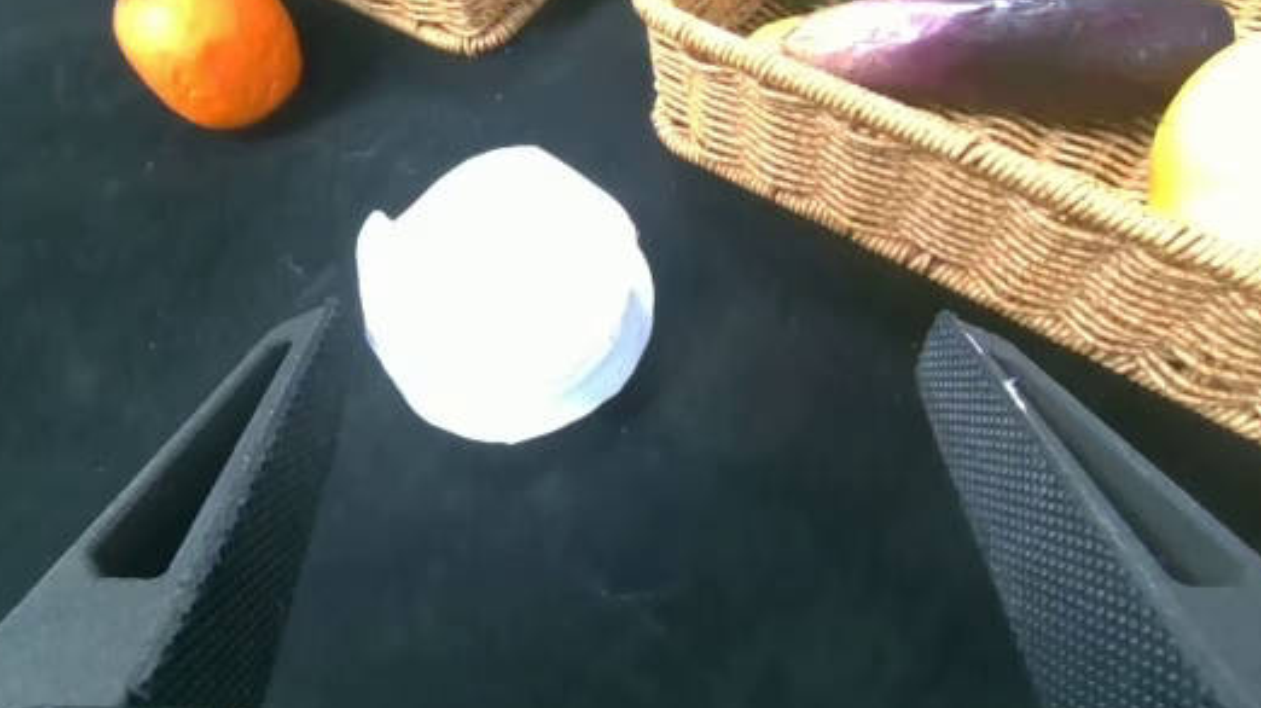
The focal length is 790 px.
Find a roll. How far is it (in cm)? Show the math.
Pixel: (506, 293)
Edge pixels: (384, 367), (633, 228)
Span in the image = √((633 - 384)² + (367 - 228)²) = 285 px
True span ≈ 9.9 cm
Depth = focal length × true span / span in the image = 790 × 9.9 / 285 = 27.4 cm
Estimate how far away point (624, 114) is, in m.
0.335
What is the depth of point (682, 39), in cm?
26.1
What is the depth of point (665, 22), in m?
0.261
